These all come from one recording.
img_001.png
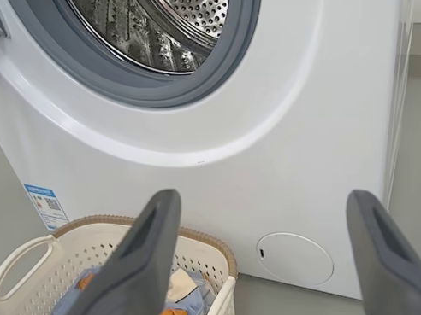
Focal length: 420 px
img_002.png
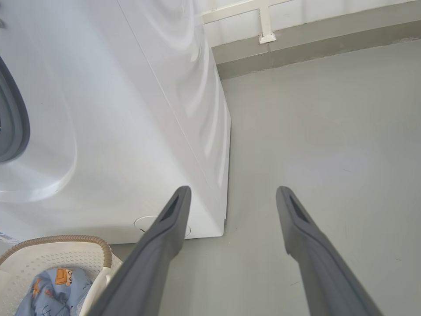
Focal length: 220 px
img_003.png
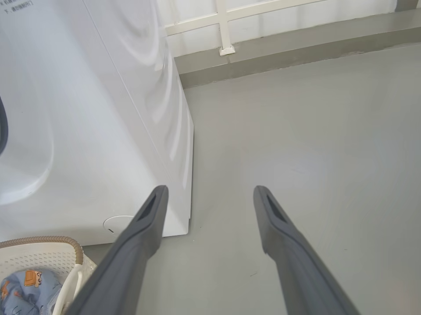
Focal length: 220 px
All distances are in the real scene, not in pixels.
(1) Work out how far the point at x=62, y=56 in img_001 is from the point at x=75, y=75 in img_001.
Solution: 28 mm
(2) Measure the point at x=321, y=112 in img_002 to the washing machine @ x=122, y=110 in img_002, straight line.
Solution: Straight line: 563 mm.
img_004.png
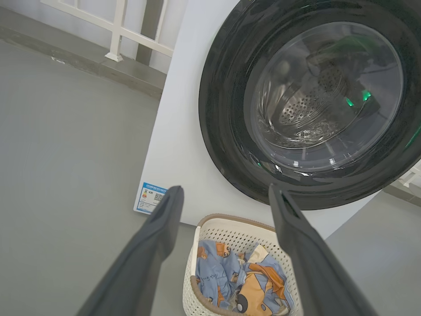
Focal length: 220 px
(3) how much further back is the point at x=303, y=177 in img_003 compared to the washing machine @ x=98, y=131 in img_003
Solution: That's about 264 mm.
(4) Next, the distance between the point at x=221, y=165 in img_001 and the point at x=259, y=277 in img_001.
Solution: Around 200 mm.
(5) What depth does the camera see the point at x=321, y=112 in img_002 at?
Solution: Roughly 599 mm.
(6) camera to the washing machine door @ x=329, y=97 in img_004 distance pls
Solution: Close to 414 mm.
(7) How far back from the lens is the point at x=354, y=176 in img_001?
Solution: It's roughly 423 mm from the lens.
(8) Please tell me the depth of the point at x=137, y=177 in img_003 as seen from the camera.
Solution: 308 mm.
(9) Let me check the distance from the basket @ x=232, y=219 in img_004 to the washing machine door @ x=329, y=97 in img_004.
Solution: I get 352 mm.
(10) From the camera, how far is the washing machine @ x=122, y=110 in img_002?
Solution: 217 mm from the camera.
